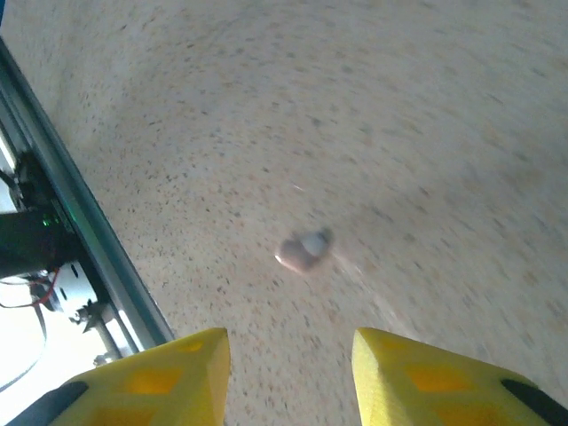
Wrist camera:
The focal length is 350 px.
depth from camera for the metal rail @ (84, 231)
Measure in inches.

12.8 inches.

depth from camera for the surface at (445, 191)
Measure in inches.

5.8 inches.

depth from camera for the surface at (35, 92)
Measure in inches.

14.0 inches.

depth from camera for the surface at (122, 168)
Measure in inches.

11.0 inches.

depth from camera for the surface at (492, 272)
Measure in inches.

5.5 inches.

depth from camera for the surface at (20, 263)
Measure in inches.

12.1 inches.

